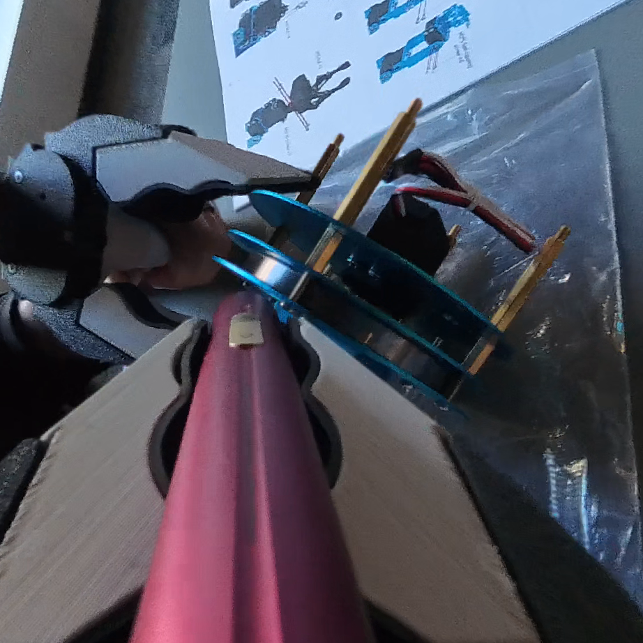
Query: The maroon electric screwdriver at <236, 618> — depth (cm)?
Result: 4.4
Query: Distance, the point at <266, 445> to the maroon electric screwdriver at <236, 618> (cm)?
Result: 2.4
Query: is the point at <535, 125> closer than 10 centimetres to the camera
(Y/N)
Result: N
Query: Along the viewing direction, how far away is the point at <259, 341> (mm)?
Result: 108
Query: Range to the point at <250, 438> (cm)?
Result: 6.7
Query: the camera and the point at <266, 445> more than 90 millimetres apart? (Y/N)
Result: N
